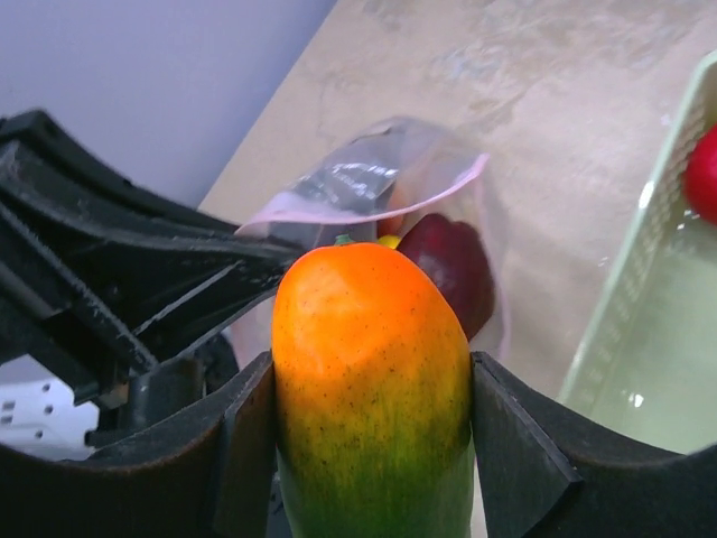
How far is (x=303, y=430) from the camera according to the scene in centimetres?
12.1

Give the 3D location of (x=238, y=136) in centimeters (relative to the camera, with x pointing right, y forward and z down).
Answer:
(-15.7, 64.6, -17.3)

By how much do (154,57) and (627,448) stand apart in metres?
0.597

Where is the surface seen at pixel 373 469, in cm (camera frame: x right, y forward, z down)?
(0.4, 11.6, 4.8)

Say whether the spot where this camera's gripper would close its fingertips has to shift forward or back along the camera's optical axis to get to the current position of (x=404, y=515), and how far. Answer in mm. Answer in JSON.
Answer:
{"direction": "back", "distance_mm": 32}

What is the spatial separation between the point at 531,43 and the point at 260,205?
13.15 inches

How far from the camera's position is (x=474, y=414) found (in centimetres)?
12.5

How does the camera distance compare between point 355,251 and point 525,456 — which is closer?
point 525,456

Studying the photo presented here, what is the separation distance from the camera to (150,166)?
1.971 ft

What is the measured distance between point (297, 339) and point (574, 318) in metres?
0.289

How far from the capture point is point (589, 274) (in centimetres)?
35.7

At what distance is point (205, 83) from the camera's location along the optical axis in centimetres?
58.7

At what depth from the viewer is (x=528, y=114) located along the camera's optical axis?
1.383ft

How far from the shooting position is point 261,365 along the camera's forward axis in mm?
122

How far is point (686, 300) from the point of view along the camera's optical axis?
317 millimetres

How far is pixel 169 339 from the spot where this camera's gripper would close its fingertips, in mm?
109

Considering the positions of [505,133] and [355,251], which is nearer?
[355,251]

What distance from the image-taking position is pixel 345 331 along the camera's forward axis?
0.123 m

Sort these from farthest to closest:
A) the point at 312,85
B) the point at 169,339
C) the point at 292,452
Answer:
the point at 312,85 > the point at 169,339 > the point at 292,452

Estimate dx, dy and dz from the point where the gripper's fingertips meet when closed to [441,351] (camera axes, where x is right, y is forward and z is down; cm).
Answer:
(1.6, -2.1, -0.7)

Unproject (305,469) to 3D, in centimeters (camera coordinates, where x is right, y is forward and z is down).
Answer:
(-1.3, 12.0, 4.9)

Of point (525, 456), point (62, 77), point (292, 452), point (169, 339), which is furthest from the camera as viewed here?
point (62, 77)

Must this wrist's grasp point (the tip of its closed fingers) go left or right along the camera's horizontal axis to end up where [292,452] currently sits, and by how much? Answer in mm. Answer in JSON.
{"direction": "left", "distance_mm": 22}

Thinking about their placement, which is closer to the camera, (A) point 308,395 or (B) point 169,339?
(A) point 308,395

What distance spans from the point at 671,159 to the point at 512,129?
0.163 meters

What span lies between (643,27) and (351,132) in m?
0.286

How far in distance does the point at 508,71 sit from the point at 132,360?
402mm
